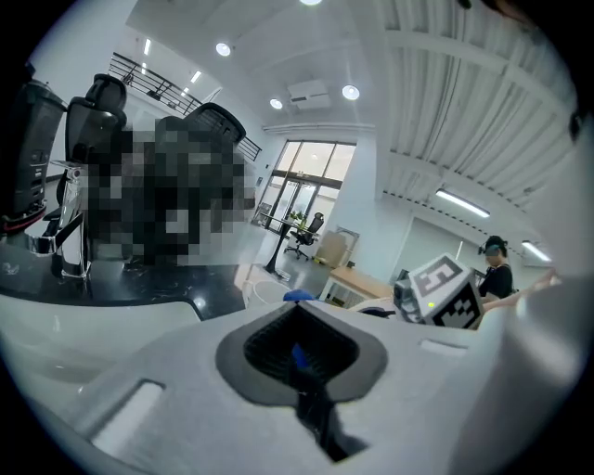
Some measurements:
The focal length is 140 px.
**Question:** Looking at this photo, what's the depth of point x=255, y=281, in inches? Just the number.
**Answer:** 15.4

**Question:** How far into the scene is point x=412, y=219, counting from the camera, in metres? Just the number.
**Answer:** 3.287

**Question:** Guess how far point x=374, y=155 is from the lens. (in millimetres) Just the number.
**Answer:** 3785

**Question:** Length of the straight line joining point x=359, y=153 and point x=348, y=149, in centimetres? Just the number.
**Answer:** 57.9

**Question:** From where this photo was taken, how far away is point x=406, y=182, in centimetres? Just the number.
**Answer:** 260.1

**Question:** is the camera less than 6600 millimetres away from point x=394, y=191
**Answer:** yes

